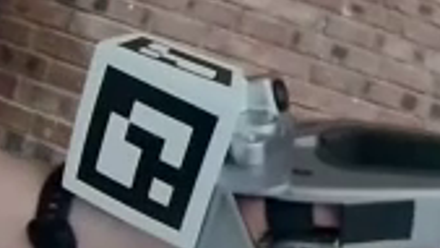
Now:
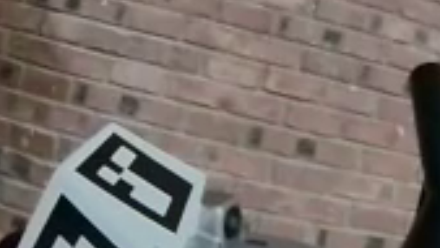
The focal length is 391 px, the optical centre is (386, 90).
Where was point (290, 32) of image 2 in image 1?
[301, 46]
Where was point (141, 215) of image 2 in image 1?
moved
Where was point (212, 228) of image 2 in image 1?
moved
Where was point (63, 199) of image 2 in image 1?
moved
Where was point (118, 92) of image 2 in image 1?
hidden
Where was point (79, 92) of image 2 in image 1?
hidden
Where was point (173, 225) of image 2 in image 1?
moved
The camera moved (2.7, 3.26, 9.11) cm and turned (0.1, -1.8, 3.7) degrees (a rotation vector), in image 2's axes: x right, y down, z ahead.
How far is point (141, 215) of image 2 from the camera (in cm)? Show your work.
Same point in image 1: it moved, so can't triangulate
Estimated depth ≈ 13.9 cm
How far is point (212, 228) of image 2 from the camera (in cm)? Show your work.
Same point in image 1: it moved, so can't triangulate
Estimated depth ≈ 17.5 cm
